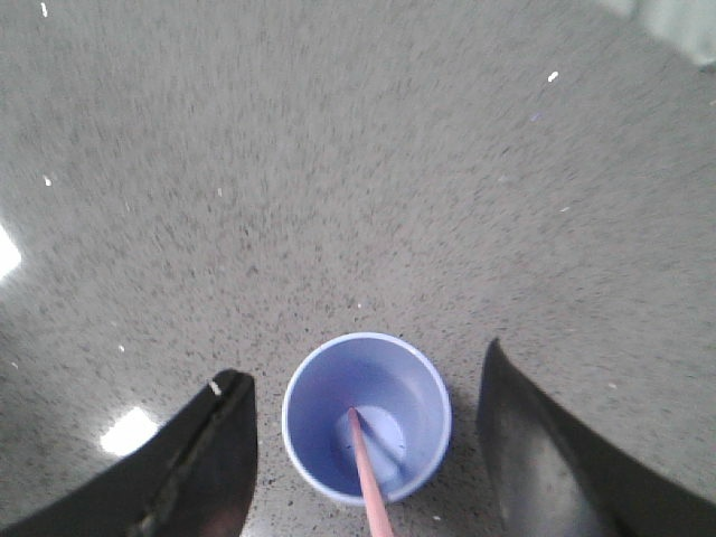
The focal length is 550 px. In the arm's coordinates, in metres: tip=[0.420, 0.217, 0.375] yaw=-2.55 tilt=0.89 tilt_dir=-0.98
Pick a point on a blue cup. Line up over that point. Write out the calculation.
Blue cup: at (369, 371)
Going straight down, the gripper lands at: (367, 493)
Error right in the picture ≈ 0.002 m
Error up in the picture ≈ 0.068 m
Picture right, in the arm's axes = (cos(yaw), sin(yaw)) = (cos(-2.55), sin(-2.55)) = (-0.830, -0.558)
Picture up, in the arm's axes = (-sin(yaw), cos(yaw)) = (0.558, -0.830)
Move = error right × picture right + error up × picture up = 0.002 × (-0.830, -0.558) + 0.068 × (0.558, -0.830) = (0.036, -0.058) m
Goal = tip + move = (0.420, 0.217) + (0.036, -0.058) = (0.456, 0.159) m
Distance to move = √(0.036² + (-0.058)²) = 0.068 m
Lined up before moving (within 0.02 m)? 0.068 ≥ 0.02, so no
